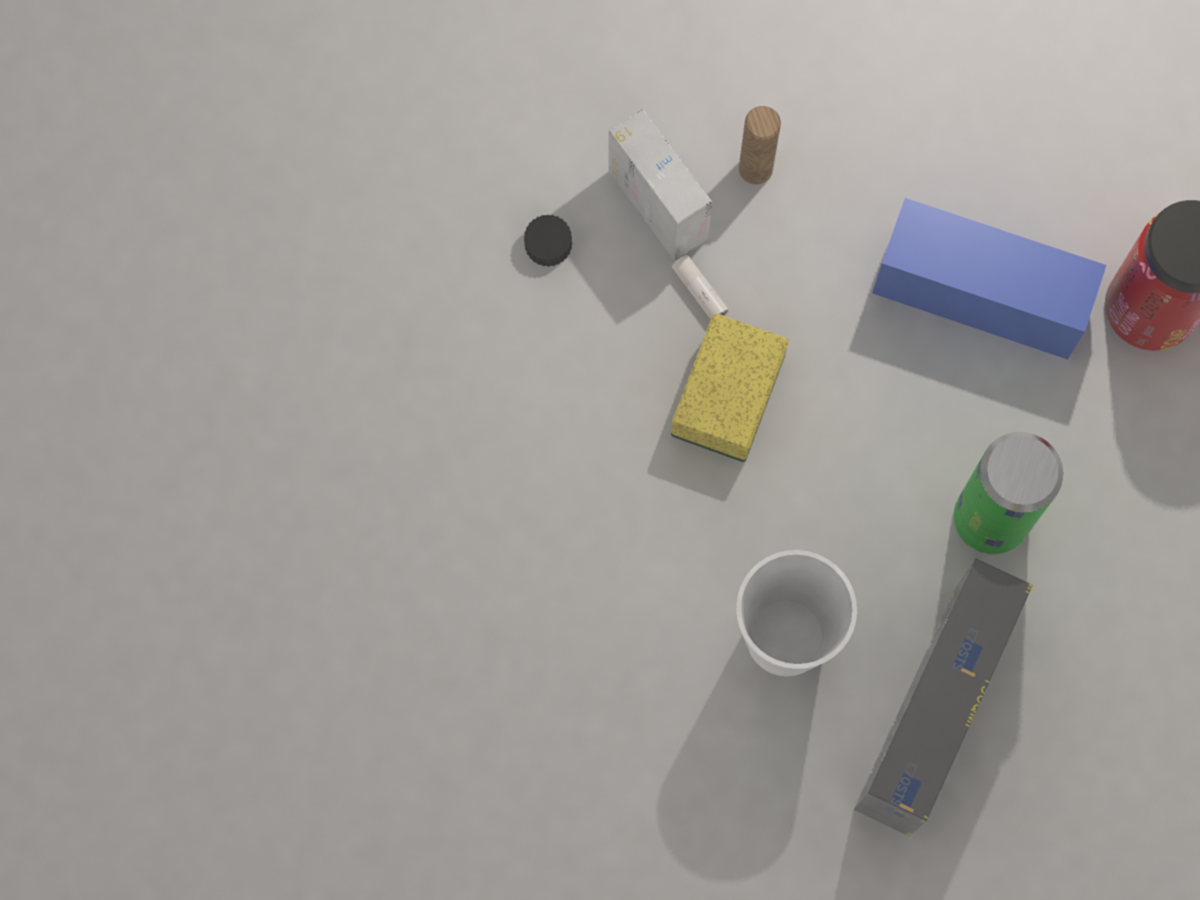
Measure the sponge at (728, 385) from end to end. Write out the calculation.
True size ≈ 9.0 cm
Opposite edges: (706, 448), (751, 326)
Size in pixels = √((751 − 706)² + (448 − 326)²) = 130 px
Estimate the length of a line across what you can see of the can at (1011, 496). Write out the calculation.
True size ≈ 5.1 cm
Opposite edges: (974, 471), (1040, 515)
Size in pixels = √((1040 − 974)² + (515 − 471)²) = 79 px
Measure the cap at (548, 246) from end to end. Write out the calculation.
True size ≈ 3.8 cm
Opposite edges: (548, 214), (548, 266)
Size in pixels = 266 − 214 = 52 px
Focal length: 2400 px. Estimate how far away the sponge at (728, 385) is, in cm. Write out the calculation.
Distance from the camera = focal length × true size / size in pixels = 2400 × 9.0 / 130 = 166.2 cm
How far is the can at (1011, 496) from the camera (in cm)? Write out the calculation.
Distance from the camera = focal length × true size / size in pixels = 2400 × 5.1 / 79 = 154.9 cm
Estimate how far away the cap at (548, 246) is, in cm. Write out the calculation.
Distance from the camera = focal length × true size / size in pixels = 2400 × 3.8 / 52 = 175.4 cm
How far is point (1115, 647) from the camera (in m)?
1.635
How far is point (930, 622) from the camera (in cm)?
164.0
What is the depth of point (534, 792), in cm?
161.2
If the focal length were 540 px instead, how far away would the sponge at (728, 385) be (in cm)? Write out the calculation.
Distance from the camera = focal length × true size / size in pixels = 540 × 9.0 / 130 = 37.4 cm
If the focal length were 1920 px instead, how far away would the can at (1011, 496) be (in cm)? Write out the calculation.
Distance from the camera = focal length × true size / size in pixels = 1920 × 5.1 / 79 = 123.9 cm
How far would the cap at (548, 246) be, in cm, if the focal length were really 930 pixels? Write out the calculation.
Distance from the camera = focal length × true size / size in pixels = 930 × 3.8 / 52 = 68.0 cm
